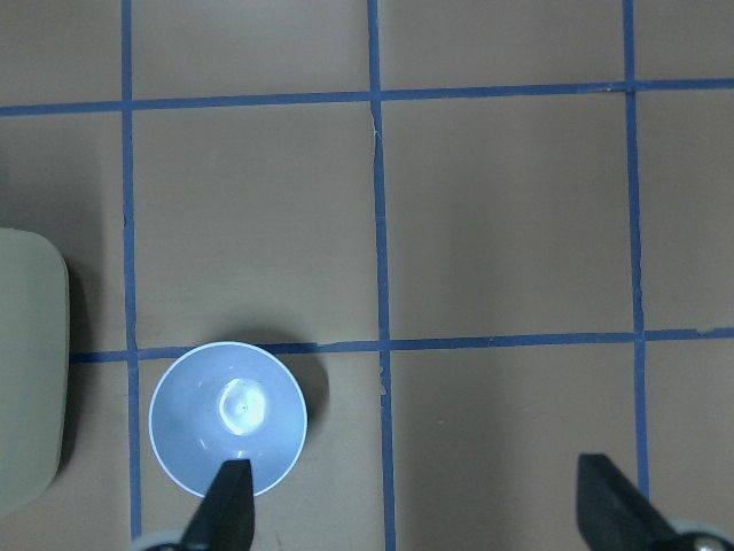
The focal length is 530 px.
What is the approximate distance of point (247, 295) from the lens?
0.508m

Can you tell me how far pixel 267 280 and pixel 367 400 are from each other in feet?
0.486

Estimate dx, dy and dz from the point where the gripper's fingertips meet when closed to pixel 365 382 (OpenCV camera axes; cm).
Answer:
(-1.7, 4.2, 34.5)

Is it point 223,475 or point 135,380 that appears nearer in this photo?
point 223,475

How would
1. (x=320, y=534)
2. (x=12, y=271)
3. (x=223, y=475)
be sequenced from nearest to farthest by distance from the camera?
(x=223, y=475) < (x=12, y=271) < (x=320, y=534)

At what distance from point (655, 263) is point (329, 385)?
329 millimetres

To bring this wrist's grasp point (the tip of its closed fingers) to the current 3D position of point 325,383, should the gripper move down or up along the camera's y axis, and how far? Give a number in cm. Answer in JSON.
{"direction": "down", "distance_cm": 4.4}

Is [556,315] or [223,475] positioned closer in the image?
[223,475]

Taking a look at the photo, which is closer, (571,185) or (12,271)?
(12,271)

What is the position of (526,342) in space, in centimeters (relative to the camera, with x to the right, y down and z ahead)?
(14.8, 6.1, 50.3)

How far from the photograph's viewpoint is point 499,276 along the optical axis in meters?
0.505

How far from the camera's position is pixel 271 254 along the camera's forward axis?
1.668ft

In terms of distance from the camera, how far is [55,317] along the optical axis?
47.4 centimetres

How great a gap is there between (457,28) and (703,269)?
0.328 m

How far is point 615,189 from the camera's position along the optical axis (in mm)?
505

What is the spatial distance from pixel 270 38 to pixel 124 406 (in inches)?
14.93

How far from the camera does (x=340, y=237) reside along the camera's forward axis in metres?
0.508

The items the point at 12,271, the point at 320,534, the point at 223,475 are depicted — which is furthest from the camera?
the point at 320,534

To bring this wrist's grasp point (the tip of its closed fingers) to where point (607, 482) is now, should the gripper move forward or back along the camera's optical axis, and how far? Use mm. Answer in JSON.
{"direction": "back", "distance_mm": 32}

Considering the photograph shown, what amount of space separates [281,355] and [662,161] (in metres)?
0.407

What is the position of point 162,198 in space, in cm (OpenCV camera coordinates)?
(-19.9, -7.6, 51.0)

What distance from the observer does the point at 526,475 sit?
500 millimetres

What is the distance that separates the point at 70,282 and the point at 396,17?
40.2 centimetres

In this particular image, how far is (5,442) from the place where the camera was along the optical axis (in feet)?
1.372

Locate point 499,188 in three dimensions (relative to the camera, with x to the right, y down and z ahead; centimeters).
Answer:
(12.3, -8.5, 50.6)

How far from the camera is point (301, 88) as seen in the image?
51.0cm

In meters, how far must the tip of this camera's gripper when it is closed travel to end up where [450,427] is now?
0.358
